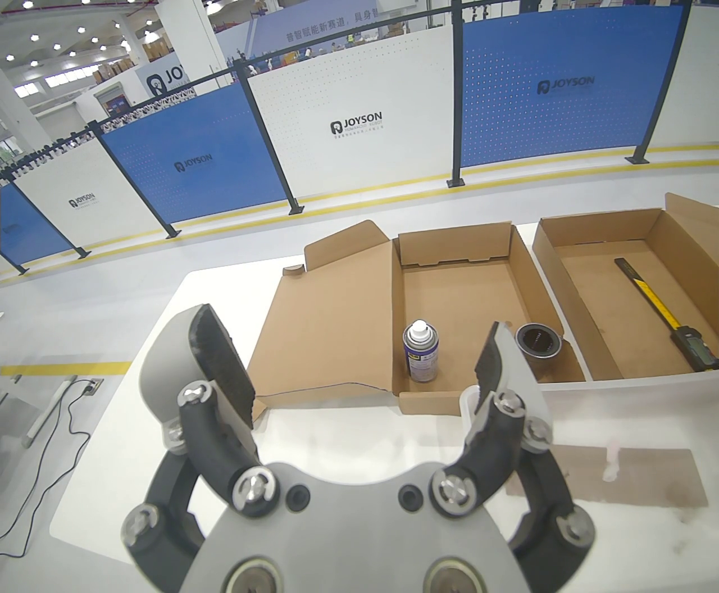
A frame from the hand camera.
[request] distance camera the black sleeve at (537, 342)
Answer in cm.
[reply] 33 cm, roughly.
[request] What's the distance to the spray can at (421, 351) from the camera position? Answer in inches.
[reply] 13 in, roughly.
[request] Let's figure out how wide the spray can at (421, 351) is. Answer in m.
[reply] About 0.04 m across.
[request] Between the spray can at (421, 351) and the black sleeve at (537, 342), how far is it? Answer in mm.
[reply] Close to 150 mm.
